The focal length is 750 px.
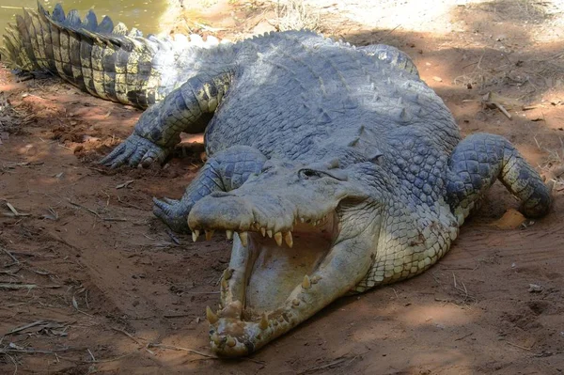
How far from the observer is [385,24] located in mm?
8258

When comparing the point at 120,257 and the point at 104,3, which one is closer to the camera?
the point at 120,257

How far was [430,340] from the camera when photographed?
10.9ft

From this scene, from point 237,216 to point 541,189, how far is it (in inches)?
95.8

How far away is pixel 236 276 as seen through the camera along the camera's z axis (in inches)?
142

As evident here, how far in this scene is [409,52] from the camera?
755 cm

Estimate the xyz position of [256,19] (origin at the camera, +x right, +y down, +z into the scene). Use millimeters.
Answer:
(-309, -2010, 8953)

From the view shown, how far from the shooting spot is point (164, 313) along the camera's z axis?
12.4ft

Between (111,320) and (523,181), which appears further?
(523,181)

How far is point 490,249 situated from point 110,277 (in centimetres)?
216

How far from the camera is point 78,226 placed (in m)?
4.64

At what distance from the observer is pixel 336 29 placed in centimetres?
830

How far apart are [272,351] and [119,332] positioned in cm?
74

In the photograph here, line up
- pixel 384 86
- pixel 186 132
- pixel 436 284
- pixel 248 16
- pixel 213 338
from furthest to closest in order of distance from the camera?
pixel 248 16 → pixel 186 132 → pixel 384 86 → pixel 436 284 → pixel 213 338

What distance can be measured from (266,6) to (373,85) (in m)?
4.41

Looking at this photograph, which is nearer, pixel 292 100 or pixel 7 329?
pixel 7 329

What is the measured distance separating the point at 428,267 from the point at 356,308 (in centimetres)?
60

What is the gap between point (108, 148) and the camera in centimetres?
618

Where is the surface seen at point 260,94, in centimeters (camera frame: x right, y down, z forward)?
(-16, -69, 556)

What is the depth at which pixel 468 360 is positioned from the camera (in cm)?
308

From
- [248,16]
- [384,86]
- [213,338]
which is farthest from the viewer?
[248,16]

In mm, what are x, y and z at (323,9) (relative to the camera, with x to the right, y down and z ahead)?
(494, -2100, 8859)

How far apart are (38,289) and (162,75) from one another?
3252 millimetres
